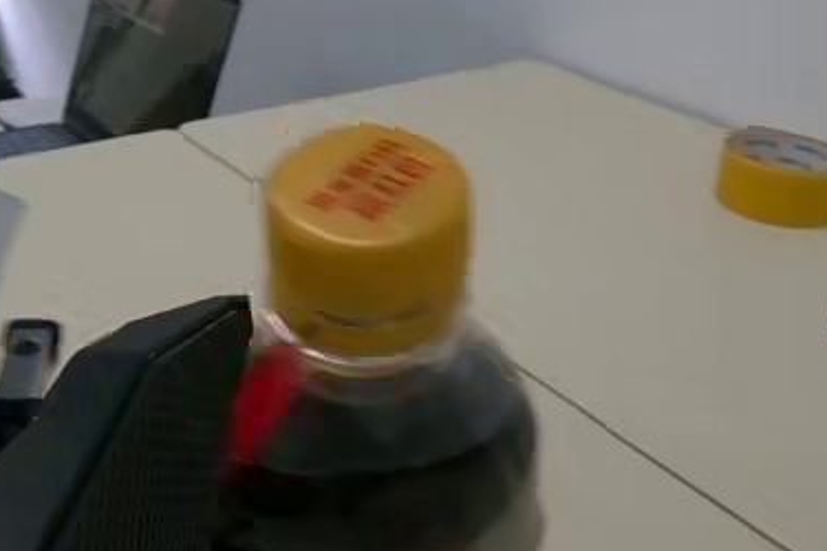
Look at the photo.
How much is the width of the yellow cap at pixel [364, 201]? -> about 1.0 inches
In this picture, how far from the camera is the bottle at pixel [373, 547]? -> about 5.0 inches
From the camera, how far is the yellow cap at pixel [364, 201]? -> about 4.4 inches
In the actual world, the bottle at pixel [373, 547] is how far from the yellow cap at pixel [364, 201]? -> about 2.1 inches
